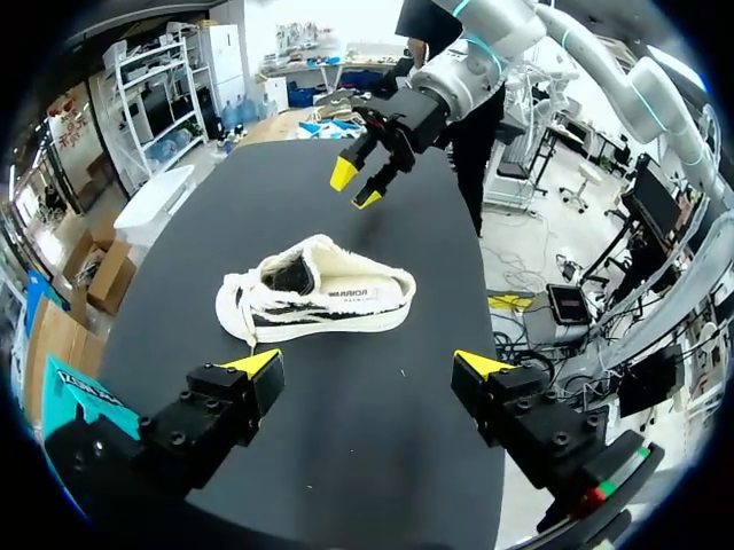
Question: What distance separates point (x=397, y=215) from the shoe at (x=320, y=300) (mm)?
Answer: ~268 millimeters

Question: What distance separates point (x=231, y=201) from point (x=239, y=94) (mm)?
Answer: ~3972 millimeters

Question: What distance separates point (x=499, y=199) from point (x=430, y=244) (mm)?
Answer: ~1598 millimeters

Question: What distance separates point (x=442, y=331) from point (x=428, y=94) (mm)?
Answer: ~321 millimeters

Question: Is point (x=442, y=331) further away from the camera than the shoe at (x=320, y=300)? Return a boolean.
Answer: true

